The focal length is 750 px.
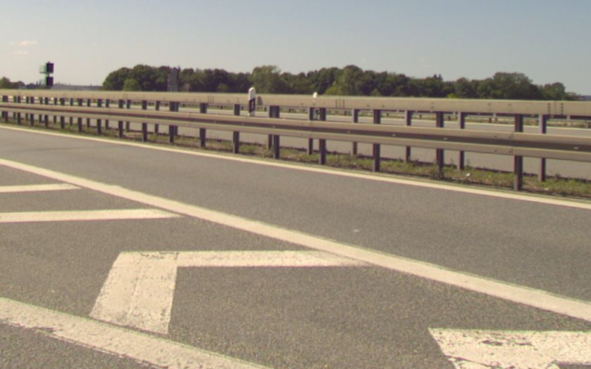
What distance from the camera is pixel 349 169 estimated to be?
12863mm

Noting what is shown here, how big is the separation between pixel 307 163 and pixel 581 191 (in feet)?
16.0

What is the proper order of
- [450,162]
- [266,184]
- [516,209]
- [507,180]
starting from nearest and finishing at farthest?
[516,209], [266,184], [507,180], [450,162]

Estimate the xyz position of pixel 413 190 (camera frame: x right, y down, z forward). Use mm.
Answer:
(1502, 57, 9987)

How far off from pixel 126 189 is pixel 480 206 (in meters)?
4.34

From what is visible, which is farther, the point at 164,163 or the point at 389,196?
the point at 164,163

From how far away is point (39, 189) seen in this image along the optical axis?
955 cm

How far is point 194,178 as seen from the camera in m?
10.8

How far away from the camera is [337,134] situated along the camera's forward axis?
12944 mm

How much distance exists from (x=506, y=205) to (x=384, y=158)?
643cm

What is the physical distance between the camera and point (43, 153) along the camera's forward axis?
1468 centimetres

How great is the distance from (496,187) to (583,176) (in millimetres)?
3001

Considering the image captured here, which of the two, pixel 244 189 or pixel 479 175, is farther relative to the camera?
pixel 479 175

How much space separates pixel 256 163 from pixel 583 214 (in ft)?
20.0

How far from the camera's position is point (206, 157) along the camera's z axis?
1411 cm

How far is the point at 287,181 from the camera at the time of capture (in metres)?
10.7

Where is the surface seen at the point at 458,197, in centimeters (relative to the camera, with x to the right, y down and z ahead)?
(196, 13, 949)

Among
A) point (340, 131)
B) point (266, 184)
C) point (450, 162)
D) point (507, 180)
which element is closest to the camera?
point (266, 184)

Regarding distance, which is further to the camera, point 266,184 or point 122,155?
point 122,155

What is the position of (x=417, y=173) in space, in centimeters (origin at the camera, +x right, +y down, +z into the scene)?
(201, -21, 1290)

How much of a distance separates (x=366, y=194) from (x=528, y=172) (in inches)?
185

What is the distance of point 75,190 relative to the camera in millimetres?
9485

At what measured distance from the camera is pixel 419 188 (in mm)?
10045
